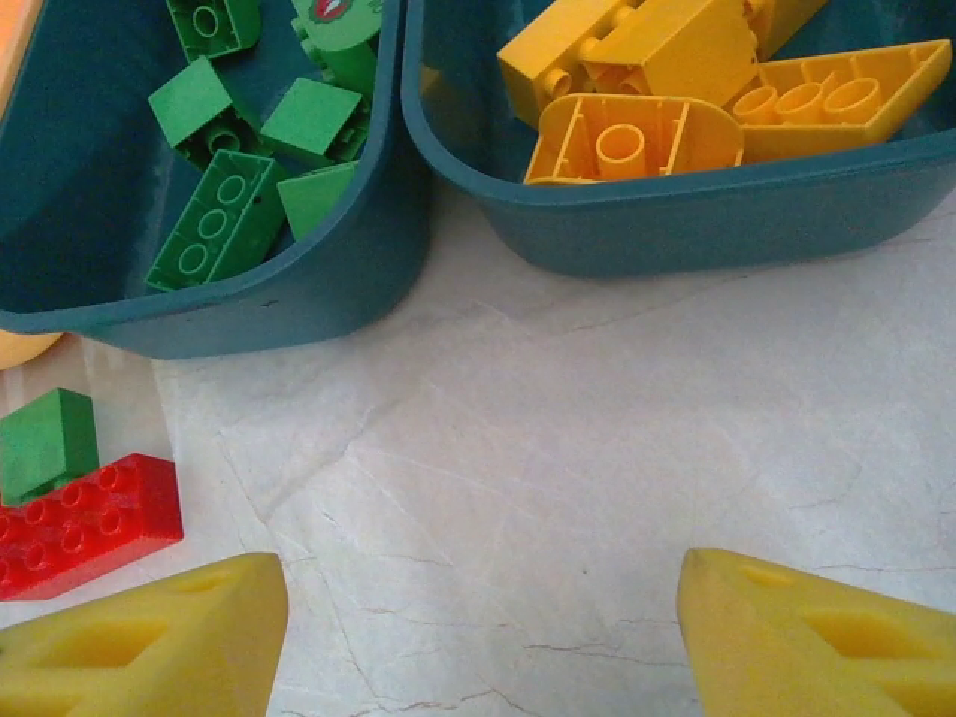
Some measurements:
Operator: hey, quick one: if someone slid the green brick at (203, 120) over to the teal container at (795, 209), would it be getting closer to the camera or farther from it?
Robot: Closer
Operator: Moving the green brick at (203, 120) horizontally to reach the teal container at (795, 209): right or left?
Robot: Right
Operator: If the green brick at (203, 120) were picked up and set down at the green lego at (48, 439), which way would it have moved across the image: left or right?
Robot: Left
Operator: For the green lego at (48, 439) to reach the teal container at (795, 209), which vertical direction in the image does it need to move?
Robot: Up
